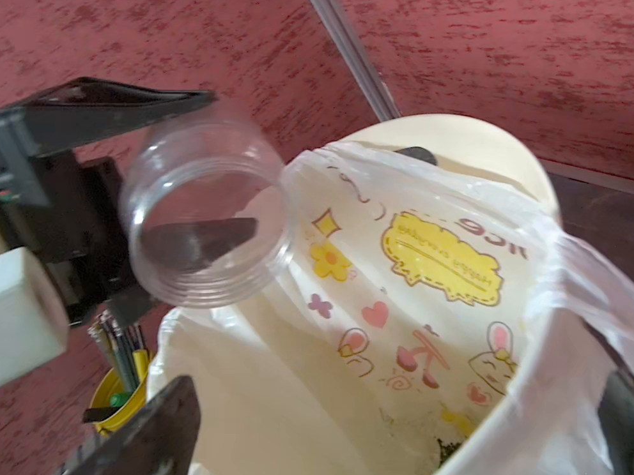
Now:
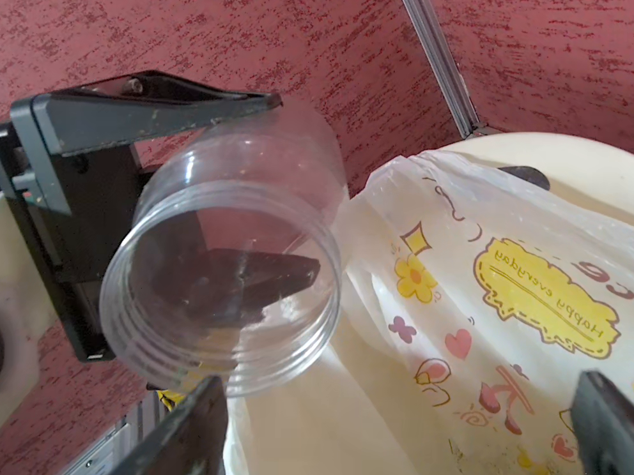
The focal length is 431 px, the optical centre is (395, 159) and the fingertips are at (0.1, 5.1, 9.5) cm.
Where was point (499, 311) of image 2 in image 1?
[407, 278]
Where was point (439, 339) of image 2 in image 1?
[356, 312]
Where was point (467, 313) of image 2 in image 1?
[379, 285]
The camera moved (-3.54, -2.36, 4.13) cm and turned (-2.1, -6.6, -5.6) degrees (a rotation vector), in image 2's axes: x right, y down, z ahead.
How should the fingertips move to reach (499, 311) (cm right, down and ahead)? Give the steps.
Match in image 1: (407, 278)
Lens distortion: small
Without the rotation = (407, 278) rotated by (2.1, 6.6, 5.6) degrees = (446, 265)
Disparity in x = 446 - 499 = -53 px
Pixels from centre = 446 - 395 = 51 px
Depth = (focal length × move right - pixels from centre × move ahead) / disparity = (431 × (-3.54) - 51 × 4.13) / (-53) = (-1525.74 - 210.63) / (-53) = -1736.37 / (-53) = 32.8 cm
Right of the camera ≈ 7.9 cm
Down from the camera ≈ 10.8 cm
Offset = (right, down, depth) - fingertips = (7.9, 10.8, 32.8) - (0.1, 5.1, 9.5) = (7.8, 5.7, 23.3) cm
Is that point where the fingertips would close? no
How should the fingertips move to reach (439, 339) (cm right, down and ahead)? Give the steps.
Match in image 1: (356, 312)
Lens distortion: small
Without the rotation = (356, 312) rotated by (2.1, 6.6, 5.6) degrees = (392, 292)
Disparity in x = 392 - 439 = -47 px
Pixels from centre = 392 - 395 = -3 px
Depth = (focal length × move right - pixels from centre × move ahead) / disparity = (431 × (-3.54) - (-3) × 4.13) / (-47) = (-1525.74 - (-12.39)) / (-47) = -1513.35 / (-47) = 32.2 cm
Right of the camera ≈ 3.3 cm
Down from the camera ≈ 12.6 cm
Offset = (right, down, depth) - fingertips = (3.3, 12.6, 32.2) - (0.1, 5.1, 9.5) = (3.2, 7.5, 22.7) cm
Is that point where the fingertips would close? no
